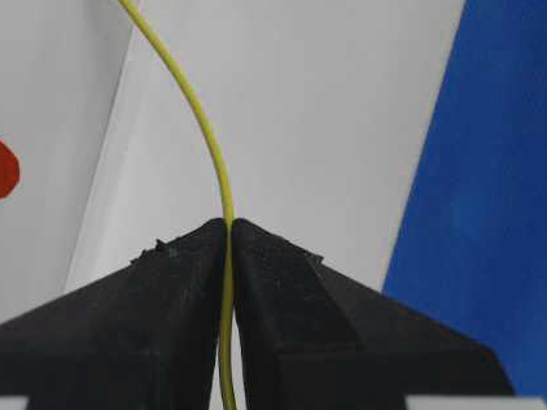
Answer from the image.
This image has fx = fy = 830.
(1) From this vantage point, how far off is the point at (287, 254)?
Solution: 5.1 inches.
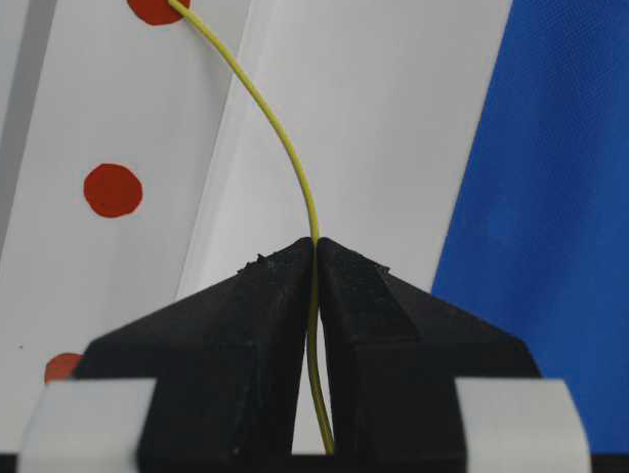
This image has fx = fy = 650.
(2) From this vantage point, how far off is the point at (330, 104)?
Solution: 8.4 inches.
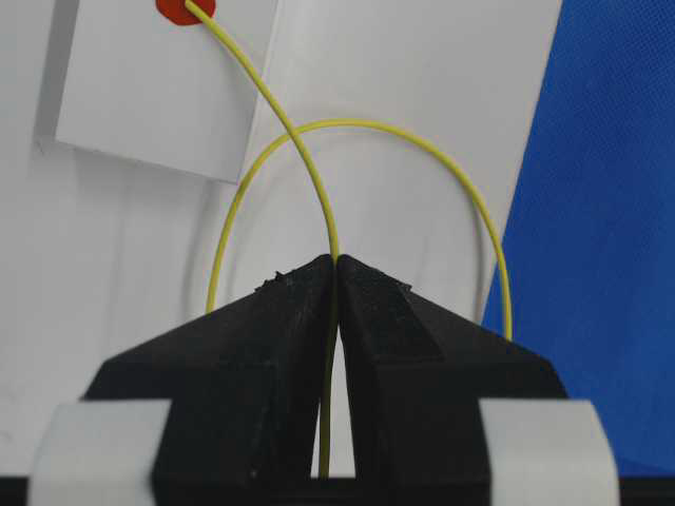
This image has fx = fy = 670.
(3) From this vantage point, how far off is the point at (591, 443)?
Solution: 2.6 inches.
